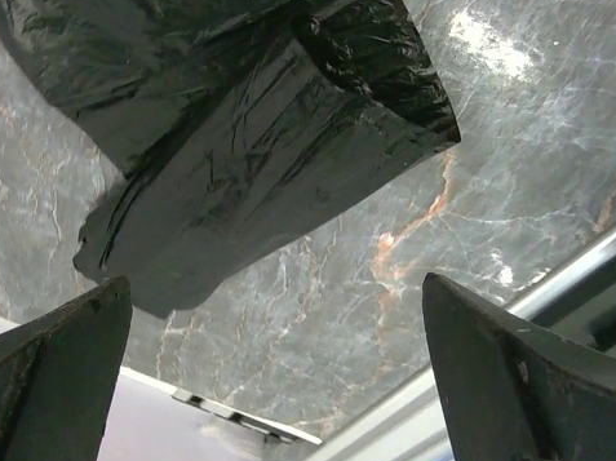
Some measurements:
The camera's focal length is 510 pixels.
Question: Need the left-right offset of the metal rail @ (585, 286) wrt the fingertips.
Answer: 12.5 cm right.

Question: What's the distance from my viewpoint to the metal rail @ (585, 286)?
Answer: 20.4 cm.

